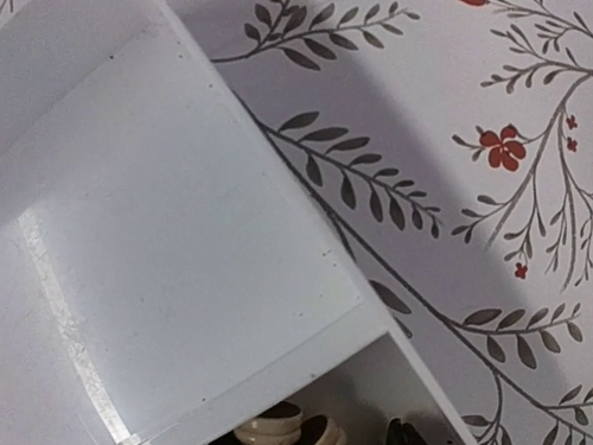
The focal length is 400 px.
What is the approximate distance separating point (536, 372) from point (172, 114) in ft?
0.399

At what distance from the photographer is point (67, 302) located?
0.101 metres

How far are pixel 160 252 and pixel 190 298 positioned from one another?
0.014 metres

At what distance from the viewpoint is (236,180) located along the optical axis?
0.101 meters

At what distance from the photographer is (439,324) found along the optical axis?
95 mm

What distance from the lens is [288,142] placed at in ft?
0.331

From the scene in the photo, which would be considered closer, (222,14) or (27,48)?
(27,48)

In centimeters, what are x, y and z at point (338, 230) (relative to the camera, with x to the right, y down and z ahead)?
(1.0, 0.2, 9.8)

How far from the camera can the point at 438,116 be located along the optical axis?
0.323 feet

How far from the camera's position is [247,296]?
9.9cm

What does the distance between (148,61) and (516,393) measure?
0.456 ft

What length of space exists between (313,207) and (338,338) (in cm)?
3.3

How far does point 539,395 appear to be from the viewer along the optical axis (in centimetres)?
9.1

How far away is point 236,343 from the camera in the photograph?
9.8 centimetres

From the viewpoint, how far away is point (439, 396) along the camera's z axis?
3.68 inches

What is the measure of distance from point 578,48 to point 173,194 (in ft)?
0.419

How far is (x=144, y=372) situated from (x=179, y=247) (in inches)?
1.39

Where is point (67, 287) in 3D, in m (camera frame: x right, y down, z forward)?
(-0.065, 0.018, 0.102)

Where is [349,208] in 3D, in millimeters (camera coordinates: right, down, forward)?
(13, -4, 99)
